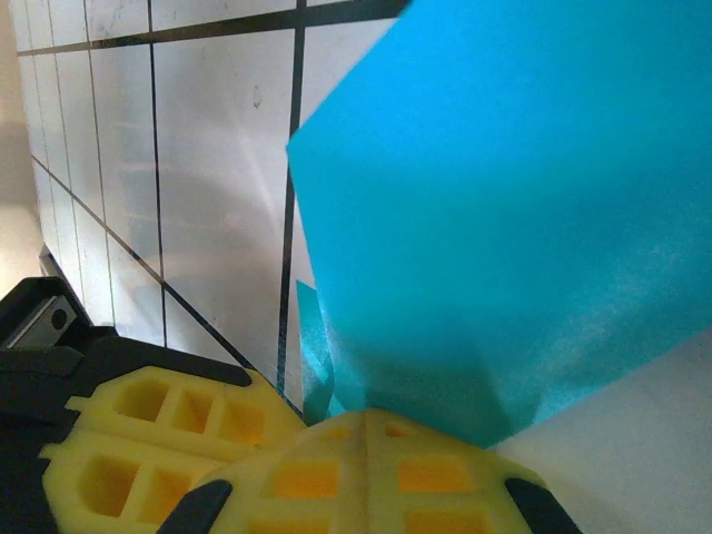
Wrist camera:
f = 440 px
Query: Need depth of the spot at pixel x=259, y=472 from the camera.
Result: 6.7 cm
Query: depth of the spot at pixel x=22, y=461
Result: 8.5 cm
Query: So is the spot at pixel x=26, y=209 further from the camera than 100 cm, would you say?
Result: No
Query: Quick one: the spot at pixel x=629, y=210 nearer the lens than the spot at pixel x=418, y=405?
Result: Yes
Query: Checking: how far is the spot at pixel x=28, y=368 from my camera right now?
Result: 9.8 cm
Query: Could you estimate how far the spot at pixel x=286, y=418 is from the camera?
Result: 10.7 cm
